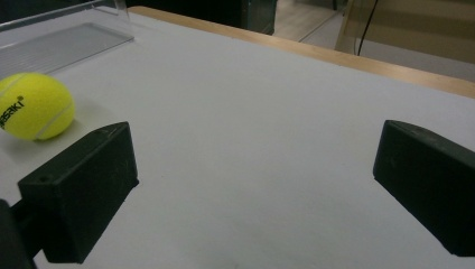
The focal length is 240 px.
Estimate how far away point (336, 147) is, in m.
0.244
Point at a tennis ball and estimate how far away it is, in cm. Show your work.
Location: (37, 103)
Opposite edges: (37, 73), (37, 139)
Span in pixels = 139 − 73 = 66 px
True span ≈ 6.4 cm
Distance = focal length × true span / span in pixels = 240 × 6.4 / 66 = 23.3 cm
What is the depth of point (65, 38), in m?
0.353
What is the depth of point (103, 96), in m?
0.317
